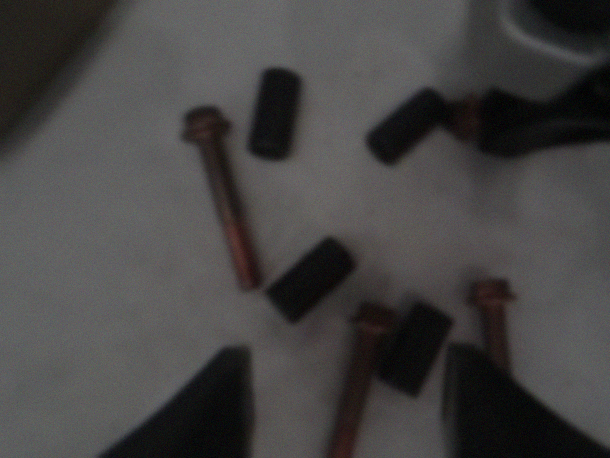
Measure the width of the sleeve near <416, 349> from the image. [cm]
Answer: About 1.9 centimetres, judging by the image.
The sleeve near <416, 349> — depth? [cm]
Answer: Its depth is about 20.2 centimetres.
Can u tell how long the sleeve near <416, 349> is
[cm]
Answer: My estimate is 3.4 centimetres.
